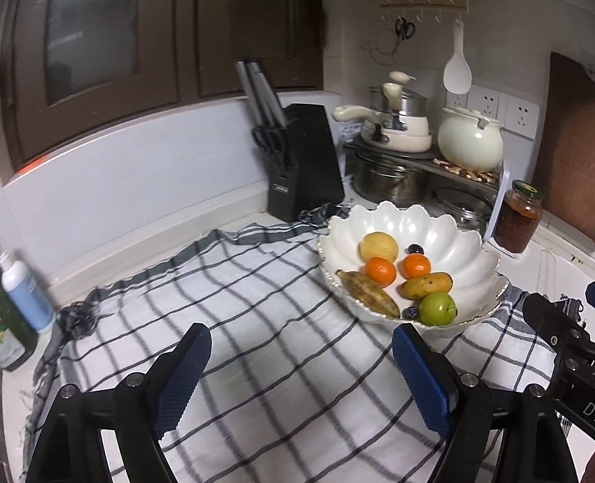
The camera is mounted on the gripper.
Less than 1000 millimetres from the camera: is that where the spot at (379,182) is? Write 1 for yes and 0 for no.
1
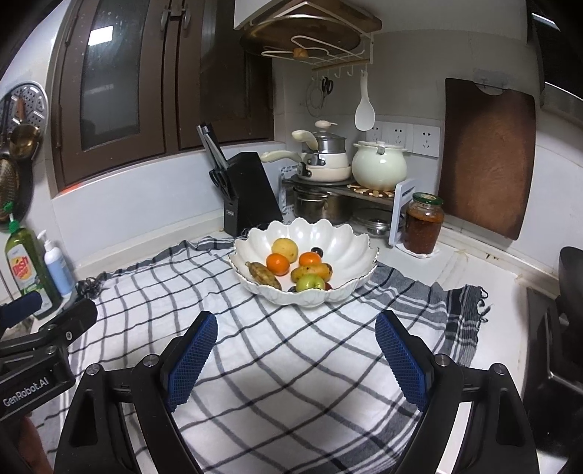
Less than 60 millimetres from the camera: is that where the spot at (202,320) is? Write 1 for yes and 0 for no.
0
